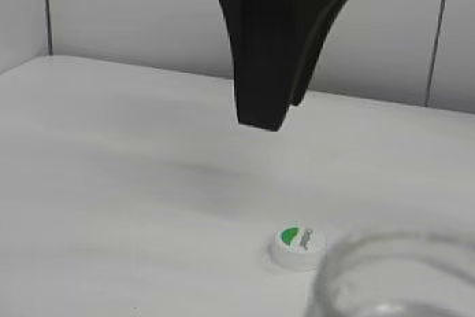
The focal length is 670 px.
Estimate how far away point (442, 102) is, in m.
0.730
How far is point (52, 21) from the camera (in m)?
0.754
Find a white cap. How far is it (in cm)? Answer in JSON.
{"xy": [297, 246], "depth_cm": 41.9}
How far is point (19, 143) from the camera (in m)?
0.513
